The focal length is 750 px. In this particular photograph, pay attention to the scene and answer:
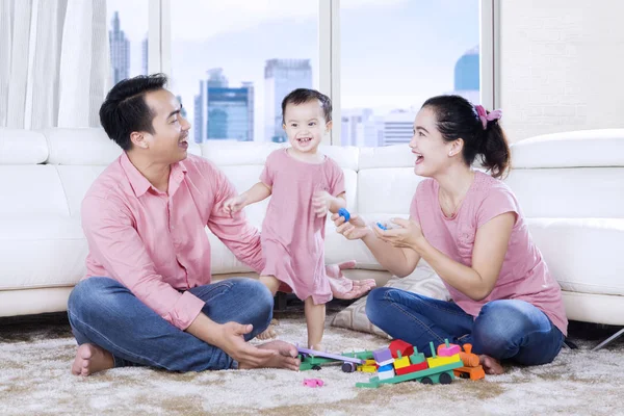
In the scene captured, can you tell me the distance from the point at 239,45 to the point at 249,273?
8.64ft

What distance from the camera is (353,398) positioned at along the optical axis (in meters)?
1.54

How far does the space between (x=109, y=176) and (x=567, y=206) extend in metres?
1.56

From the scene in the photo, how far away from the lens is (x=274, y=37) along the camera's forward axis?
4.99m

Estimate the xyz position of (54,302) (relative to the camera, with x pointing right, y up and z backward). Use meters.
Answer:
(-0.82, -0.30, -2.39)

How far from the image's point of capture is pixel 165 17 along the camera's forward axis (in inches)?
180

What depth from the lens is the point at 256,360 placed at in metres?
1.78

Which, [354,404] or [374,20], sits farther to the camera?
[374,20]

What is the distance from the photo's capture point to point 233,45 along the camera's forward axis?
4.94 metres

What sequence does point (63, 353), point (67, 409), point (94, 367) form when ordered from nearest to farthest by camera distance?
point (67, 409) → point (94, 367) → point (63, 353)

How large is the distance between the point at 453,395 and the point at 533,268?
1.65 feet

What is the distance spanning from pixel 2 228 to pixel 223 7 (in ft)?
9.61

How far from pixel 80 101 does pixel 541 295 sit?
3114 millimetres

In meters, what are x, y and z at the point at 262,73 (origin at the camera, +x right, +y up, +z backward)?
(-0.33, 0.90, -5.00)

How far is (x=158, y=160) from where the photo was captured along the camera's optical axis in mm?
1985

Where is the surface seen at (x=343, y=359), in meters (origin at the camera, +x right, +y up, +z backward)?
(0.08, -0.37, -1.81)

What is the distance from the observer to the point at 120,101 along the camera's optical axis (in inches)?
79.5

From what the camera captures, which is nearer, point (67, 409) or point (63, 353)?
point (67, 409)

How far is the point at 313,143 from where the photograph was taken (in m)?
2.17

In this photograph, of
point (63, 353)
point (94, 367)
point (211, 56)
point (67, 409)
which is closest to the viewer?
point (67, 409)

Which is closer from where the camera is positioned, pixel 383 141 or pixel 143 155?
pixel 143 155

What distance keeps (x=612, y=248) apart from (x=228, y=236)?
1.09 metres

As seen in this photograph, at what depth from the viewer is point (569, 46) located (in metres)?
4.90
